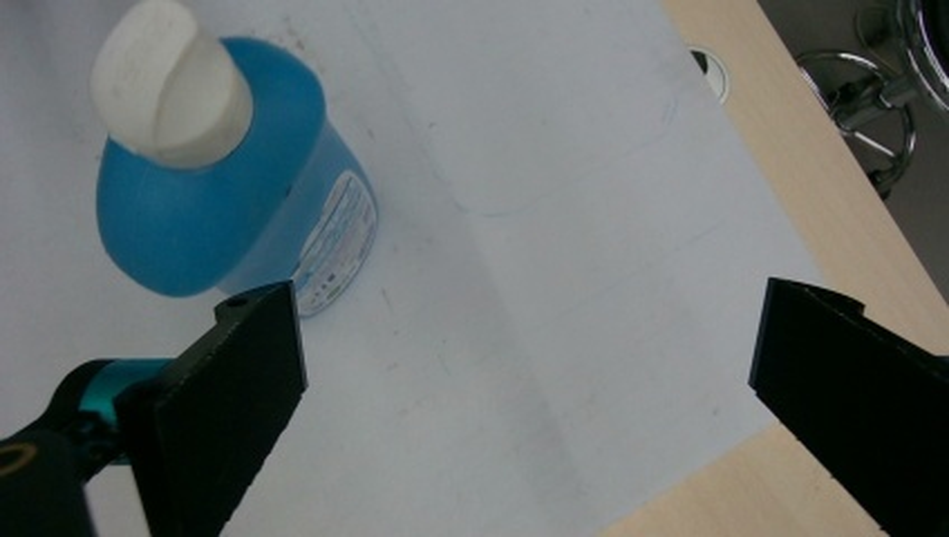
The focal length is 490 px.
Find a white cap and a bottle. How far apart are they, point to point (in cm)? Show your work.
White cap: pixel (173, 101), depth ≈ 10.8 cm
Bottle: pixel (236, 200), depth ≈ 13.4 cm
Difference in the image plane ≈ 1.9 cm
Depth difference = 13.4 - 10.8 = 2.6 cm
Distance = √(difference in the image plane² + depth difference²) = √(1.9² + 2.6²) = 3.2 cm
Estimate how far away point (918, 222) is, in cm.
106.4
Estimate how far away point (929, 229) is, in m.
1.064
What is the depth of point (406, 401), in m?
0.287
